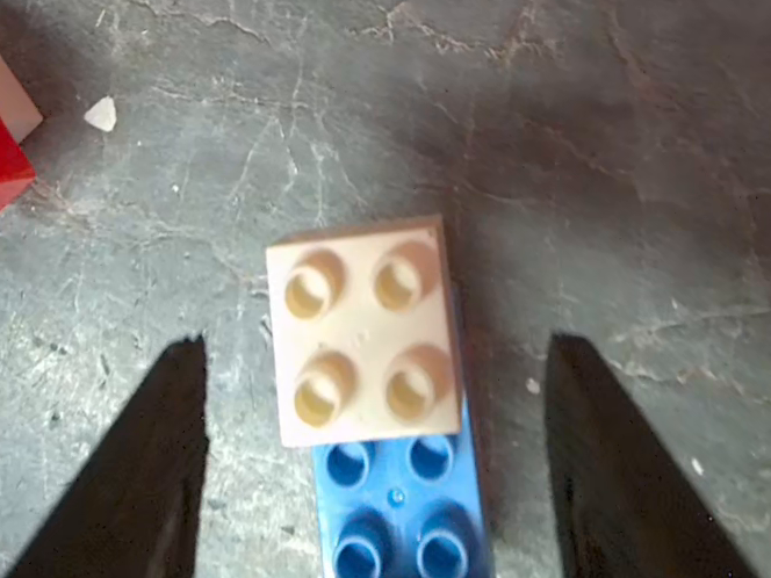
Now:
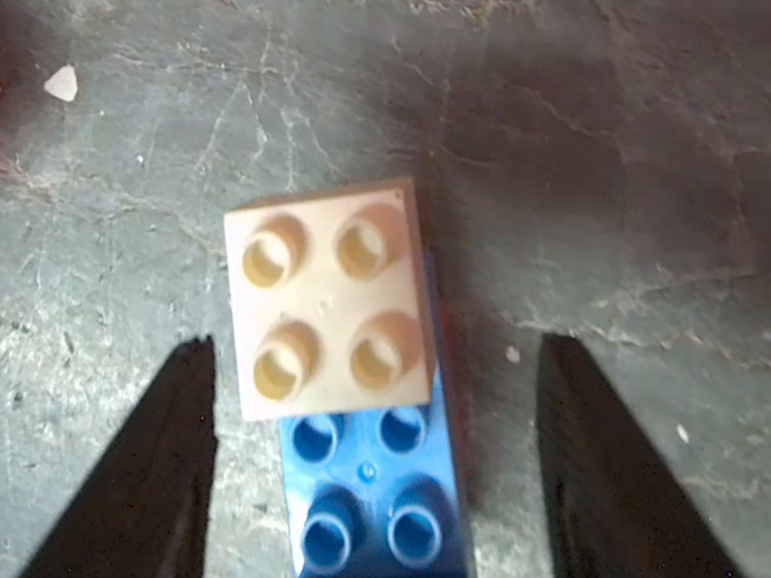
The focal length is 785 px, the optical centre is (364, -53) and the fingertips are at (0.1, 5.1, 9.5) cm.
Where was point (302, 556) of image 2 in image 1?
[334, 577]
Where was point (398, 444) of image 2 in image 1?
[427, 471]
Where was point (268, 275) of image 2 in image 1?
[308, 307]
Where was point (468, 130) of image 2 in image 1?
[491, 167]
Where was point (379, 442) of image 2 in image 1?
[408, 469]
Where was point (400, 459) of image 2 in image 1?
[428, 485]
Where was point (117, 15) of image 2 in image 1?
[155, 49]
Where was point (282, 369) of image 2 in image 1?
[321, 398]
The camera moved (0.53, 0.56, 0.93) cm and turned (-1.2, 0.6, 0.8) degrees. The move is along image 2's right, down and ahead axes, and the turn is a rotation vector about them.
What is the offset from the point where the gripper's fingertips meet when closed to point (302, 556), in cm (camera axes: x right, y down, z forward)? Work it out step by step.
Same point in image 1: (334, 577)
Lens distortion: small
With the camera's turn undone = (334, 577) rotated by (1.2, -0.6, -0.8) degrees = (335, 551)
Shift in x = 335 − 302 = 33 px
Pixels from centre = 335 − 364 = -29 px
Depth = (focal length × move right − pixels from centre × move ahead) / shift = (785 × 0.53 − (-29) × 0.93) / 33 = (416.05 − (-26.97)) / 33 = 443.02 / 33 = 13.4 cm
Right of the camera ≈ -1.1 cm
Down from the camera ≈ 9.7 cm
From the fingertips = (right, down, depth) − fingertips = (-1.1, 9.7, 13.4) − (0.1, 5.1, 9.5) = (-1.2, 4.6, 3.9) cm
Would closing now pinch that exact spot? no
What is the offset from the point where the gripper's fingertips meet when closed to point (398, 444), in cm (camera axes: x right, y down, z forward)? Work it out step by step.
Same point in image 1: (427, 471)
Lens distortion: small
With the camera's turn undone = (427, 471) rotated by (1.2, -0.6, -0.8) degrees = (425, 446)
Shift in x = 425 − 398 = 27 px
Pixels from centre = 425 − 364 = 61 px
Depth = (focal length × move right − pixels from centre × move ahead) / shift = (785 × 0.53 − 61 × 0.93) / 27 = (416.05 − 56.73) / 27 = 359.32 / 27 = 13.3 cm
Right of the camera ≈ 0.6 cm
Down from the camera ≈ 7.9 cm
From the fingertips = (right, down, depth) − fingertips = (0.6, 7.9, 13.3) − (0.1, 5.1, 9.5) = (0.5, 2.8, 3.8) cm
Would closing now pinch that exact spot? no
